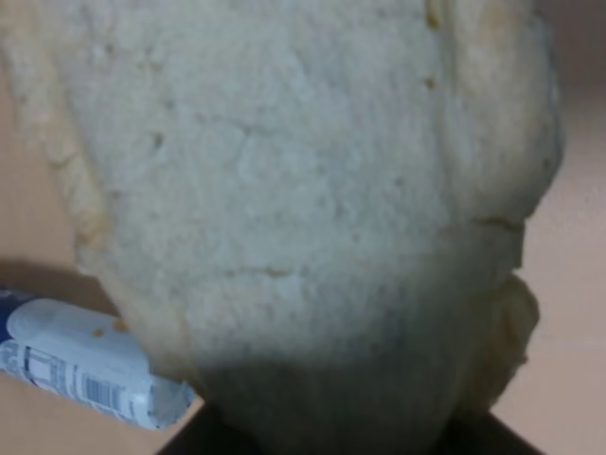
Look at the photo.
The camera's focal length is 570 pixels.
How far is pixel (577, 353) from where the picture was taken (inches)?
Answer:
I'd say 10.6 inches.
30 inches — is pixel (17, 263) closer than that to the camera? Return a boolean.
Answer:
True
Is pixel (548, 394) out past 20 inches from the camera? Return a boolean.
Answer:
False
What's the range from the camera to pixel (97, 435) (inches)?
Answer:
Pixel (97, 435) sits about 14.9 inches away.
